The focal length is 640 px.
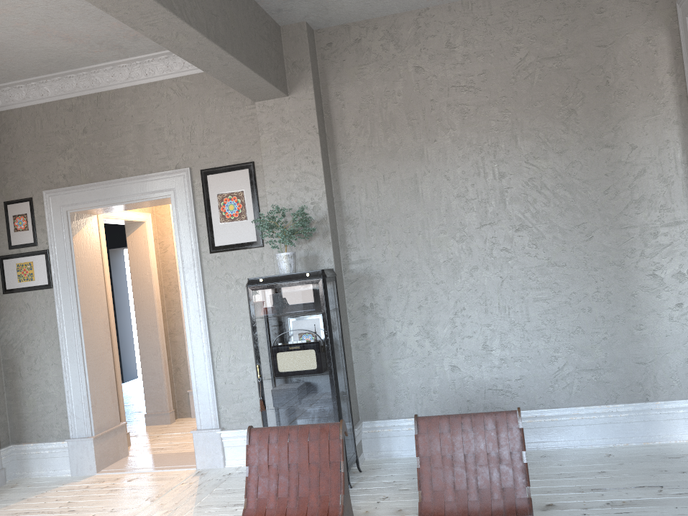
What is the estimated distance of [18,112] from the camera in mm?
5540

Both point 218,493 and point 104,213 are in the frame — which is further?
point 104,213

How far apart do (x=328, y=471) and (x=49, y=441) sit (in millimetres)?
3463

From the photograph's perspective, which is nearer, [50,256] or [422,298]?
[422,298]

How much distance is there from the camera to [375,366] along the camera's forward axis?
15.8 feet

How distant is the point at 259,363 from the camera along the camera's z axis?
4381 millimetres

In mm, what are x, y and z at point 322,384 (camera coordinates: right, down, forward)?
(-143, 845, 4278)

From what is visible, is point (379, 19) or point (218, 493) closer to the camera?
point (218, 493)

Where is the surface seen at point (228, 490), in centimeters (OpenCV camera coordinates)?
(-81, 163, 452)

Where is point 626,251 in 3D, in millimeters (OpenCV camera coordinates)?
(1974, -48, 4376)

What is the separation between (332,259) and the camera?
4683 mm

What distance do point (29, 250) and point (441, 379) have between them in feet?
11.9

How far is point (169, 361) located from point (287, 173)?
11.0ft

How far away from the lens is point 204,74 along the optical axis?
5.12 metres

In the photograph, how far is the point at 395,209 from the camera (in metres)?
4.77

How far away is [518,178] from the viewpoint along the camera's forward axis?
454 centimetres

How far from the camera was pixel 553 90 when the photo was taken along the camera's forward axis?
4.48 meters

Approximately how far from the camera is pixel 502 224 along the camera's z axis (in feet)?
15.0

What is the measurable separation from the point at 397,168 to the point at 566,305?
1.58m

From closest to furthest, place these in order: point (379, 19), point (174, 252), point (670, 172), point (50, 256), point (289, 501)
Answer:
point (289, 501) → point (670, 172) → point (379, 19) → point (50, 256) → point (174, 252)

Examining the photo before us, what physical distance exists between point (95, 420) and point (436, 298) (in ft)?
10.1

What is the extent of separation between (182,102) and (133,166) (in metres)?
0.67

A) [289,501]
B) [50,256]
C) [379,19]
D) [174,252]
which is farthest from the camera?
[174,252]
